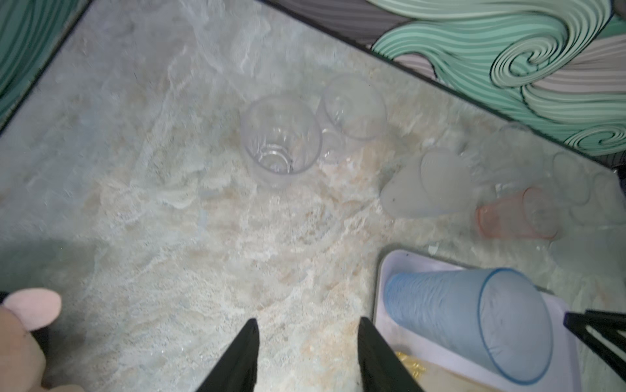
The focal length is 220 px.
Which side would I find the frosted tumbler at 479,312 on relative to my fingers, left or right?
right
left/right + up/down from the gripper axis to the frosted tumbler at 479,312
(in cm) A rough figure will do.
14 right, then 7 down
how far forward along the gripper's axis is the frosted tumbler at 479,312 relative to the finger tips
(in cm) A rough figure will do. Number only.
6
